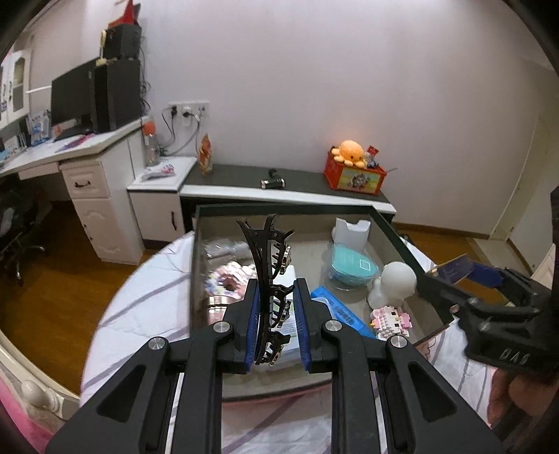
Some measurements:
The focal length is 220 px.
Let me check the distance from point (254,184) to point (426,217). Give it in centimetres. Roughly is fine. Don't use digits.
One hundred fifty-nine centimetres
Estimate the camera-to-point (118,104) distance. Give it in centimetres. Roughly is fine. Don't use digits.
Seventy-one centimetres
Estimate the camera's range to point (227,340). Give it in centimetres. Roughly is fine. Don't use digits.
Seven centimetres
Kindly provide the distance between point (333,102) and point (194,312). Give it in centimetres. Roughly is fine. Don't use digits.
One hundred twenty-six centimetres
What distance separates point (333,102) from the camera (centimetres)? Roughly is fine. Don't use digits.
One hundred five centimetres
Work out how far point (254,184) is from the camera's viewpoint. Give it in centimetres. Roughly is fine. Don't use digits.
One hundred nine centimetres
